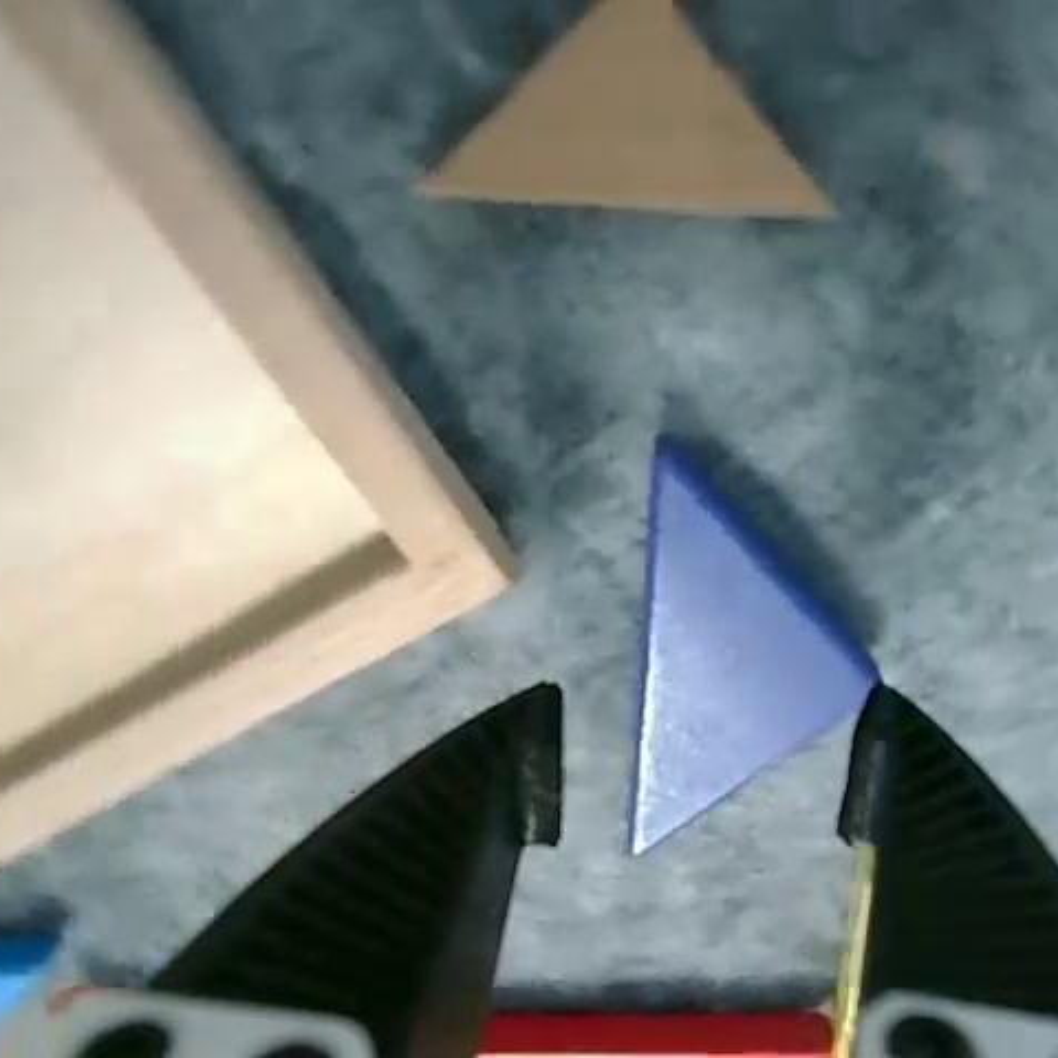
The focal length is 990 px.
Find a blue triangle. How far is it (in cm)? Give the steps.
Position in the image: (726, 653)
Endpoints: (642, 645), (871, 659)
Size in the image = √((871 - 642)² + (659 - 645)²) = 229 px
Real size ≈ 3.2 cm
Distance = focal length × real size / size in the image = 990 × 3.2 / 229 = 13.8 cm
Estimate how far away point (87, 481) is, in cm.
13.7
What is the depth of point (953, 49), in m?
0.115
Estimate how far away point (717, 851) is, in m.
0.164
